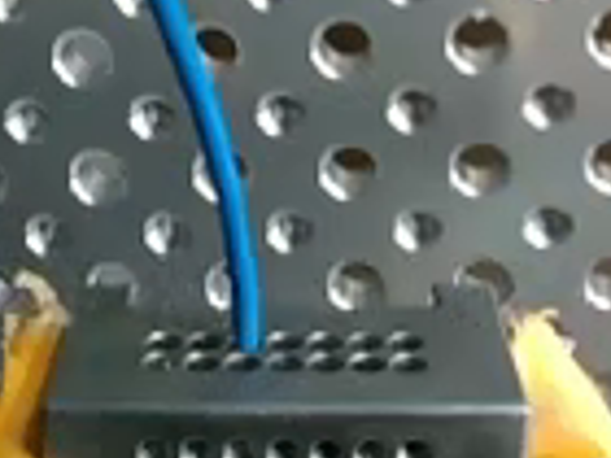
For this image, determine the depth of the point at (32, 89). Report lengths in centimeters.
20.1 cm
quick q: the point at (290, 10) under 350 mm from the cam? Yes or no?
Yes
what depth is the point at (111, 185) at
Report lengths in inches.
8.2 in
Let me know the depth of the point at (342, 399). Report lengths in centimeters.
11.1 cm
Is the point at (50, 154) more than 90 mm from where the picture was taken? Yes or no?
Yes
